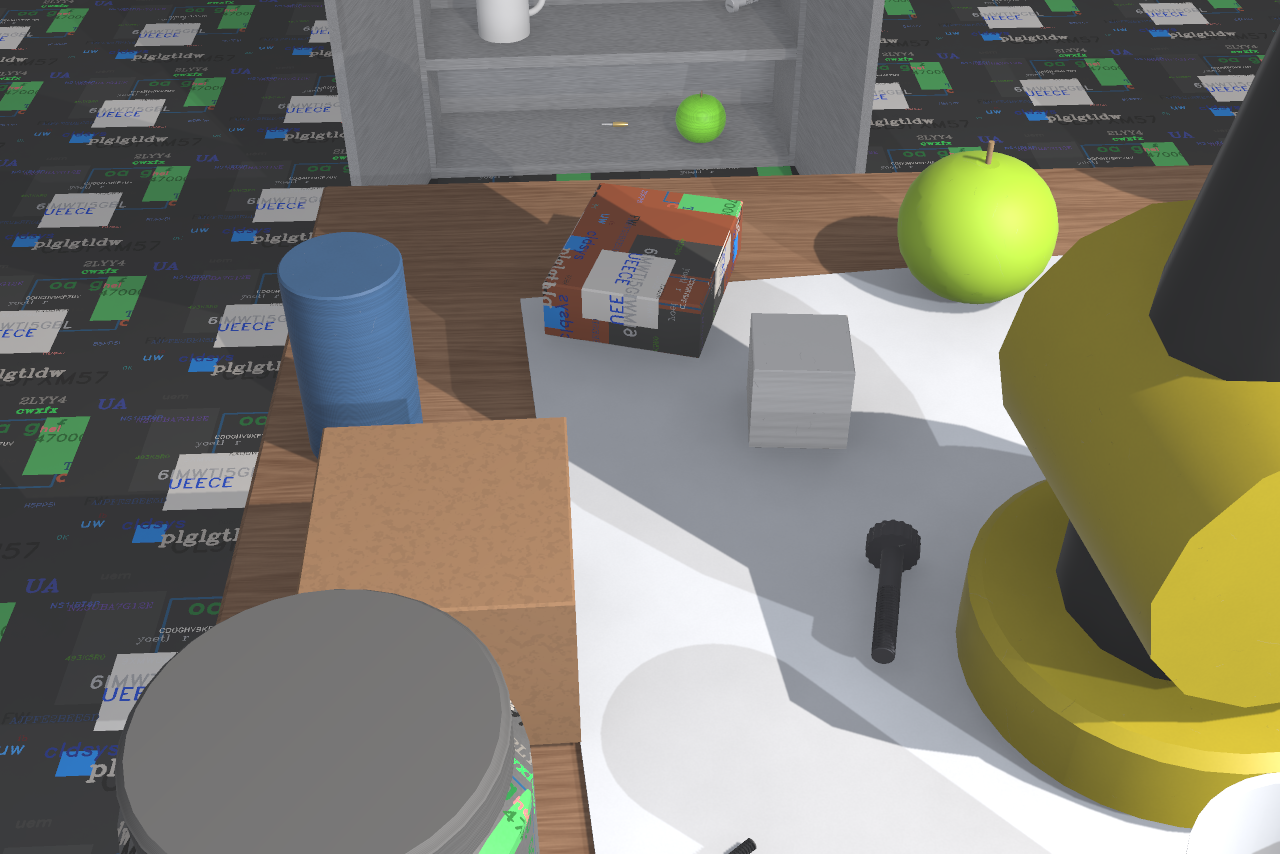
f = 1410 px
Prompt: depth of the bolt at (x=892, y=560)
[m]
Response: 0.491 m.

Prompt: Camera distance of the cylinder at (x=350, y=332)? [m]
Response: 0.509 m.

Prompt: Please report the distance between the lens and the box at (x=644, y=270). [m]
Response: 0.608 m.

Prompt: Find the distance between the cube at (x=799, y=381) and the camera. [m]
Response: 0.537 m.

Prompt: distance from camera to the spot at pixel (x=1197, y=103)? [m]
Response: 2.313 m.

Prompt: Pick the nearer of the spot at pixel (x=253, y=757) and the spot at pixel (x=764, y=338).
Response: The spot at pixel (x=253, y=757).

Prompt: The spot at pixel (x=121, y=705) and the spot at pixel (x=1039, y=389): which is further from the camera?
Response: The spot at pixel (x=121, y=705).

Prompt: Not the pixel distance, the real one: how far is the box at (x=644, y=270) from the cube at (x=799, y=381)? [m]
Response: 0.105 m.

